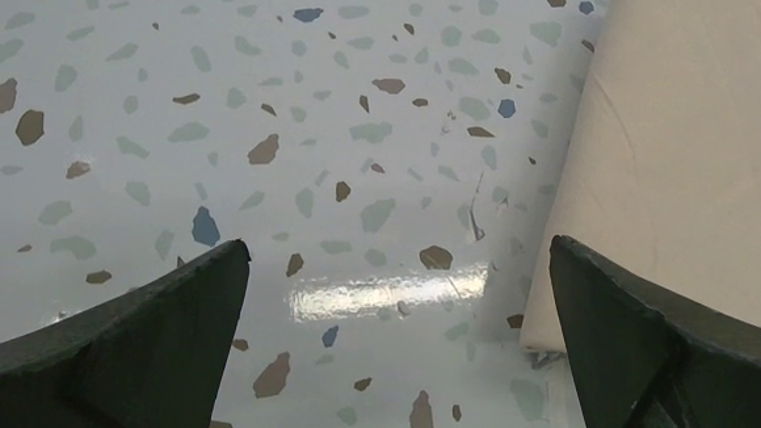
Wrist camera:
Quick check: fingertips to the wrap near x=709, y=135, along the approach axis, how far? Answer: 12.3 cm.
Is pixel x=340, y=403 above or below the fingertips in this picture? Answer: Below.
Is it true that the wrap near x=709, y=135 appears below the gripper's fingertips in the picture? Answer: No.
